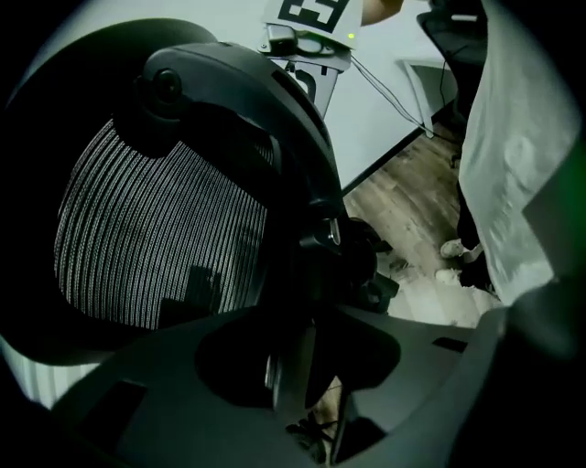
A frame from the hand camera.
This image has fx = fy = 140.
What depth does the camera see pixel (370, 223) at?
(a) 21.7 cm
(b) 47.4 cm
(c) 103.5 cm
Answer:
c
